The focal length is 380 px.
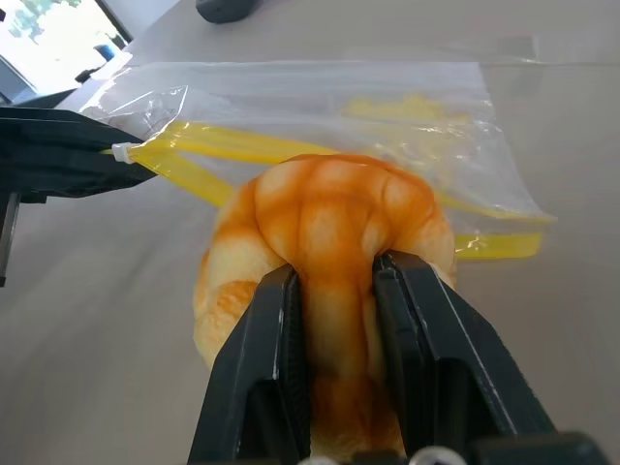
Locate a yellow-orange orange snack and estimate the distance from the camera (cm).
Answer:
(329,233), 8.3 cm

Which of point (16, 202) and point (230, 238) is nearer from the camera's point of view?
point (230, 238)

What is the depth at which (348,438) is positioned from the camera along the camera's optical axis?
73 mm

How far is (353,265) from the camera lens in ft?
0.264

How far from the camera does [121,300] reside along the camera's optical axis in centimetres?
22.9

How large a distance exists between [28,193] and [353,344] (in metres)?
0.164

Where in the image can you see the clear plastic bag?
(320, 108)

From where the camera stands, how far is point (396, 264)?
0.260 feet

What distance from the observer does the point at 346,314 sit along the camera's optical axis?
77mm

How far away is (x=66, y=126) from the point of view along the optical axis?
14.3 centimetres

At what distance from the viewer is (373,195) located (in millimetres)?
90

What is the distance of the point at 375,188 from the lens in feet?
0.301

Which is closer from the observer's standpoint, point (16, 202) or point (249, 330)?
point (249, 330)

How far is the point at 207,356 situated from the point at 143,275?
6.44 inches

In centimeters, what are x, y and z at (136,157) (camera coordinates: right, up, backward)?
(-6.6, 2.9, -14.6)

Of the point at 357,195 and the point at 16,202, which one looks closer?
the point at 357,195

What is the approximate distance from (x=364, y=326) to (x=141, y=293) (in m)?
0.187

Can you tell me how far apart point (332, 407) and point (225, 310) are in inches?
1.27

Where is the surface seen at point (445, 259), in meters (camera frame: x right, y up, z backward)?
(0.034, -0.007, -0.095)
